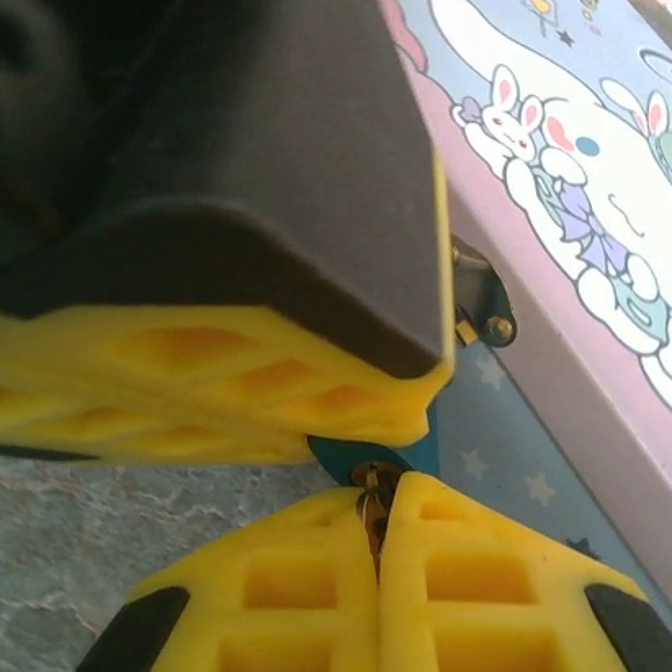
The off-center distance of the lid located at (x=638, y=262) from the gripper centerline is 0.053 m to the right.
The in-plane displacement between the gripper axis and the key located at (x=376, y=489) amounts to 0.001 m to the left and 0.008 m up.
Counting only the direction the gripper points, the lid located at (x=638, y=262) is ahead of the jaw tips by 0.051 m.
